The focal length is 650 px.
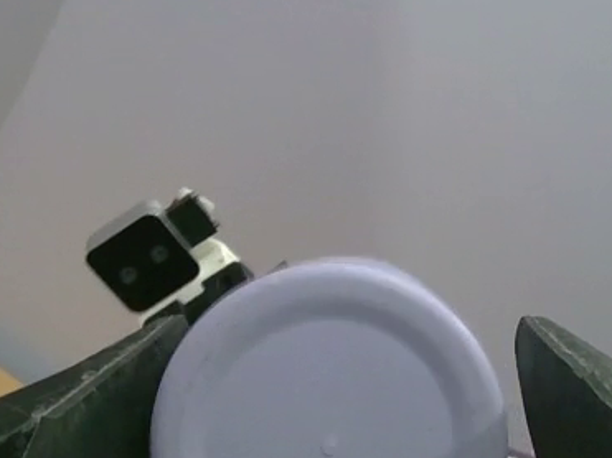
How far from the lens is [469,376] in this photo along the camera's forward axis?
111mm

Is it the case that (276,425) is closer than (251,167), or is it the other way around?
(276,425)

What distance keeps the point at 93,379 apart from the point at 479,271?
0.692 metres

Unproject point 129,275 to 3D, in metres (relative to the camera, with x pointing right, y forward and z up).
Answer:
(-0.086, 0.327, -0.023)

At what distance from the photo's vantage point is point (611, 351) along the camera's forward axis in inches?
28.76

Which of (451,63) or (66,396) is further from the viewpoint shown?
(451,63)

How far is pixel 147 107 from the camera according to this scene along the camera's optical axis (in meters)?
0.826

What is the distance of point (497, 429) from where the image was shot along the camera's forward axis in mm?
111

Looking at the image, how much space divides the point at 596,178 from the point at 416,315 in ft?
2.229

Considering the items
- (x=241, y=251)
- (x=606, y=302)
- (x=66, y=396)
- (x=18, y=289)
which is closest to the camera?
(x=66, y=396)

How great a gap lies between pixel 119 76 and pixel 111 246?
0.560 meters

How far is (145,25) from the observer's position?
2.667ft

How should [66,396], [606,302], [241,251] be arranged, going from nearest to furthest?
1. [66,396]
2. [606,302]
3. [241,251]

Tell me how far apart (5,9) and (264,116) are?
303 mm

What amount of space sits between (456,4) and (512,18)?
0.065 metres

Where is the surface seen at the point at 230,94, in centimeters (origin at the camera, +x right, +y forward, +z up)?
(-8.9, 79.9, 16.1)

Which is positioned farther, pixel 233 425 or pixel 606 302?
pixel 606 302

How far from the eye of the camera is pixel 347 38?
758 mm

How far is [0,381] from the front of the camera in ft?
2.829

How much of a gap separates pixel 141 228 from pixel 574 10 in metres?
0.583

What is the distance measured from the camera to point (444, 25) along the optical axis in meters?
0.731

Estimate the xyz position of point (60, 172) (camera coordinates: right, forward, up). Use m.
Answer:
(-0.311, 0.864, 0.072)

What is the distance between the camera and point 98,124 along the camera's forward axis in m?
0.844
